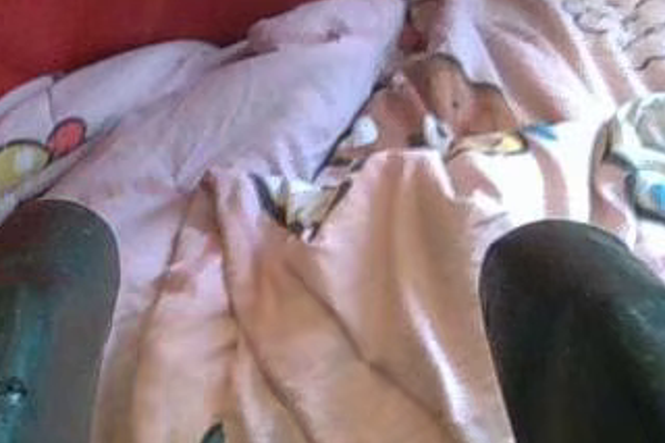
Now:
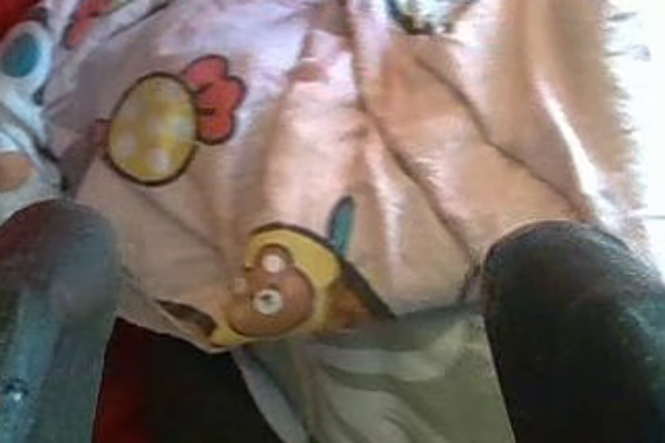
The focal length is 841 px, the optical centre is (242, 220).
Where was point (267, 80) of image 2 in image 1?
[132, 292]
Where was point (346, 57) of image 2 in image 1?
[215, 260]
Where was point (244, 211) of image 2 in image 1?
[112, 442]
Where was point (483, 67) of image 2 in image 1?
[351, 276]
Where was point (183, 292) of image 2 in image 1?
out of view
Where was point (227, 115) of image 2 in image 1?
hidden
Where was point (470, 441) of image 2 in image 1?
out of view
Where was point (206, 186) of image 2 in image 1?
hidden
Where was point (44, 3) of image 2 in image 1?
out of view
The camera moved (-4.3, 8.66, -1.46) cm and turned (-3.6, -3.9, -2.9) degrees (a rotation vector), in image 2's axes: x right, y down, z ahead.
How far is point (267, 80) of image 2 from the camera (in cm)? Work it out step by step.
In image 1: (132, 292)
Lens distortion: small
Without the rotation = (132, 292) rotated by (3.6, 3.9, 2.9) degrees = (188, 235)
Disparity in y = 235 - 80 = 155 px
Pixels from centre = 235 - 220 = 15 px
Depth = (focal length · move down - pixels from centre · move ahead) / disparity = (841 · 8.66 - 15 · (-1.46)) / 155 = (7283.06 - (-21.9)) / 155 = 7304.96 / 155 = 47.1 cm
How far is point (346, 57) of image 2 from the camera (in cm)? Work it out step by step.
In image 1: (215, 260)
Lens distortion: small
Without the rotation = (215, 260) rotated by (3.6, 3.9, 2.9) degrees = (272, 207)
Disparity in y = 207 - 57 = 150 px
Pixels from centre = 207 - 220 = -13 px
Depth = (focal length · move down - pixels from centre · move ahead) / disparity = (841 · 8.66 - (-13) · (-1.46)) / 150 = (7283.06 - 18.98) / 150 = 7264.08 / 150 = 48.4 cm
